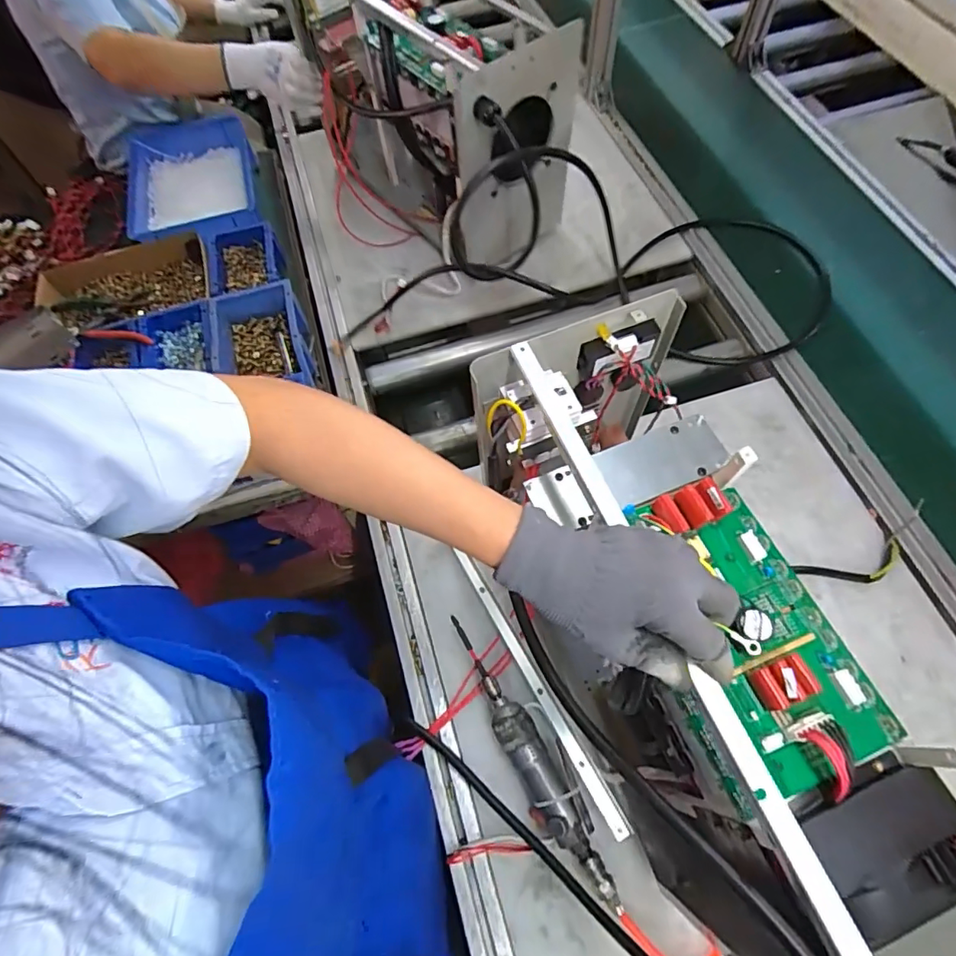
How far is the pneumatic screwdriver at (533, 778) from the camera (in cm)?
57.4
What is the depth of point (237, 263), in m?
0.811
